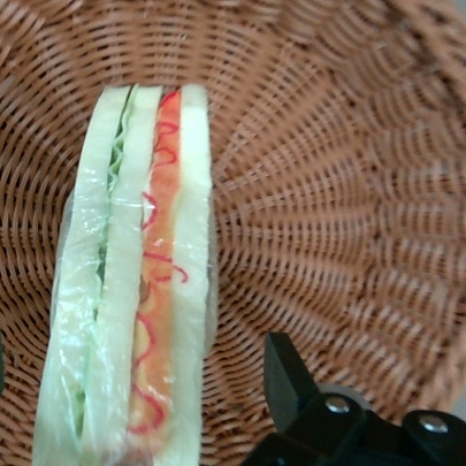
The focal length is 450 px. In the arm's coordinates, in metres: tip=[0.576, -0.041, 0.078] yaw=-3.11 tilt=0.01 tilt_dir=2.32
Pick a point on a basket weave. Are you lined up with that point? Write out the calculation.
Basket weave: at (350, 177)
Going straight down, the gripper lands at: (136, 338)
Gap right in the image ≈ 0.103 m
Gap up in the image ≈ 0.050 m
Image right, in the arm's axes = (cos(yaw), sin(yaw)) = (cos(-3.11), sin(-3.11)) = (-1.000, -0.032)
Image up, in the arm's axes = (-sin(yaw), cos(yaw)) = (0.032, -1.000)
Move = gap right × image right + gap up × image up = 0.103 × (-1.000, -0.032) + 0.050 × (0.032, -1.000) = (-0.101, -0.053) m
New position = tip + move = (0.576, -0.041) + (-0.101, -0.053) = (0.475, -0.094) m
Distance to move = √((-0.101)² + (-0.053)²) = 0.114 m
Lined up (within 0.02 m)? 0.114 ≥ 0.02, so no
